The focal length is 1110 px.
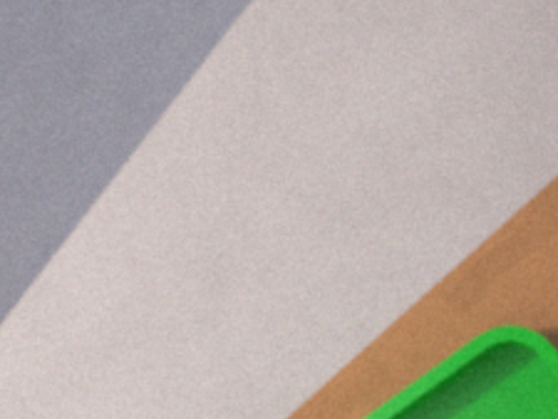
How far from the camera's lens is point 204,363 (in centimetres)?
41.4

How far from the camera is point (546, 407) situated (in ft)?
1.203

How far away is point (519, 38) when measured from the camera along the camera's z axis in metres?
0.400

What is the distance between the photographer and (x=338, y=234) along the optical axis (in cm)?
40.7

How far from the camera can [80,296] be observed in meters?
0.436

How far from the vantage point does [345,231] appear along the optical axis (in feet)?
1.333
